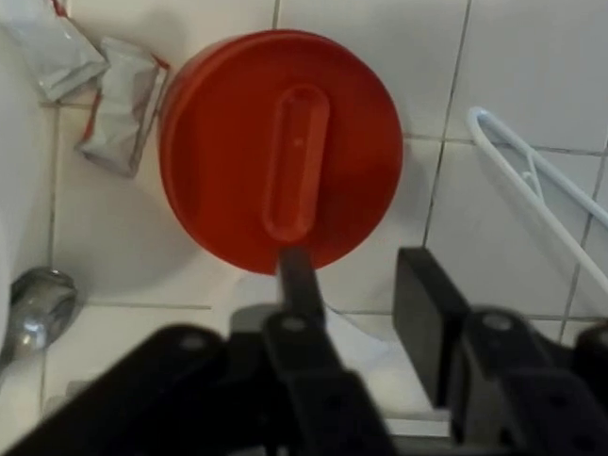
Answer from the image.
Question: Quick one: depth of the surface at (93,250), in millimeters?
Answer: 379 millimeters

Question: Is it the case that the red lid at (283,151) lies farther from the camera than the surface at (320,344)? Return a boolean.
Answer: True

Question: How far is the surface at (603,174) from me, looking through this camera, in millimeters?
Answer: 459 millimeters

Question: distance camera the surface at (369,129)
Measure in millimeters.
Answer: 333 millimeters

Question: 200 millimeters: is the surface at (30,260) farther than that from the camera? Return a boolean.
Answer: True

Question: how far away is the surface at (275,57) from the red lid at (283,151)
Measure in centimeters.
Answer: 4.3 centimeters

